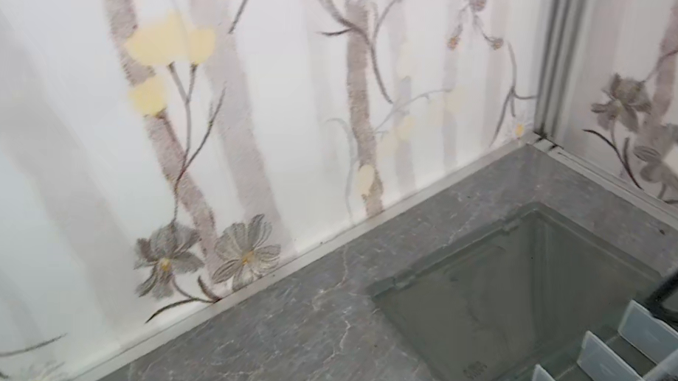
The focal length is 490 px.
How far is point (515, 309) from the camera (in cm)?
60.0
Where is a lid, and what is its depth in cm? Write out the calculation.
Position in the image: (504, 298)
Opposite edges: (481, 229), (554, 349)
Size in pixels = √((554 - 481)² + (349 - 229)²) = 140 px
Actual size ≈ 17.9 cm
Depth = focal length · actual size / size in pixels = 490 · 17.9 / 140 = 62.6 cm
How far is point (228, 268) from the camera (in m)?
0.66
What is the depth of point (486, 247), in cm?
67.6
